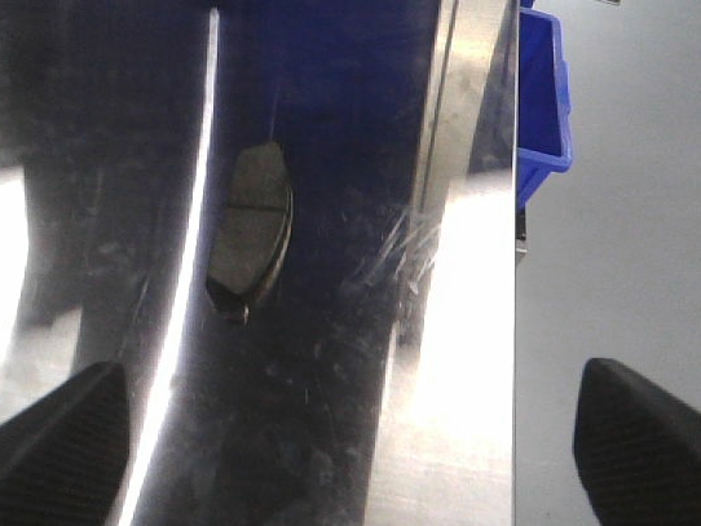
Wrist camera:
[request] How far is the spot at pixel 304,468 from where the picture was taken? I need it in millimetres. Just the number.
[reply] 276
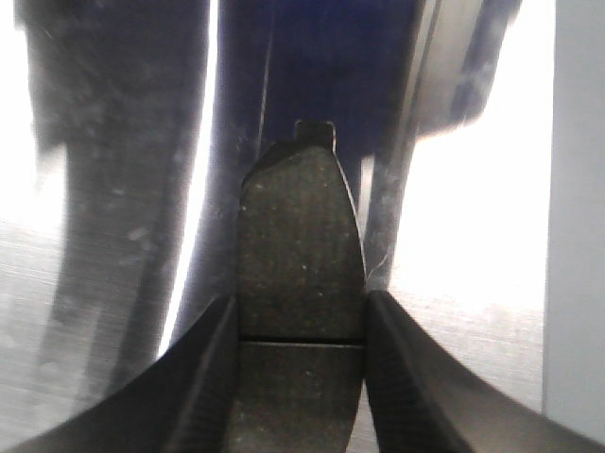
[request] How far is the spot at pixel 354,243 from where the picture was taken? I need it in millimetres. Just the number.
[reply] 126
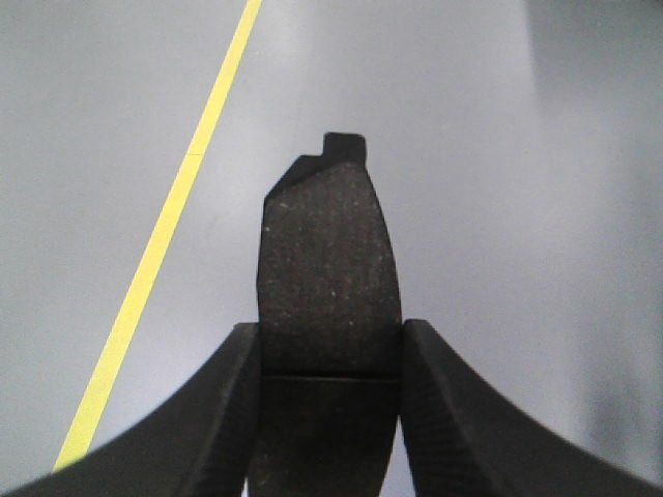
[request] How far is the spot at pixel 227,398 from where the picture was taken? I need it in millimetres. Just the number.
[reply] 86
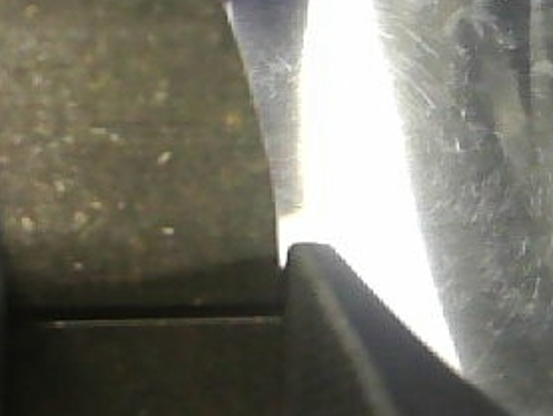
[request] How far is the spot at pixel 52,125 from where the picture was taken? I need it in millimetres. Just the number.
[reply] 106
